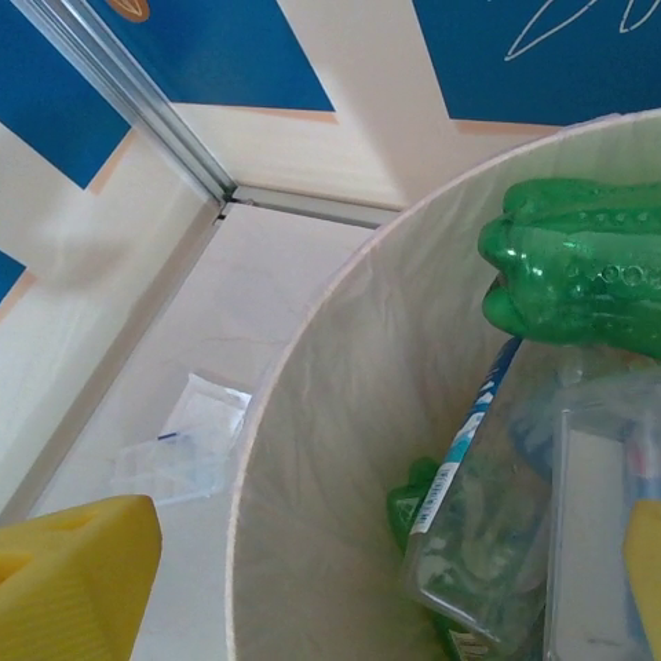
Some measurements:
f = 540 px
- sideways and up-down fingertip shift to the plastic bottles @ (649,269): Right by 7.6 centimeters / up by 1.7 centimeters
- the green bottle @ (594,269) left-right relation to gripper: Right
- distance camera to the green bottle @ (594,269): 17.1 centimeters
- forward fingertip travel left to the plastic bottles @ (649,269): 8.3 centimeters
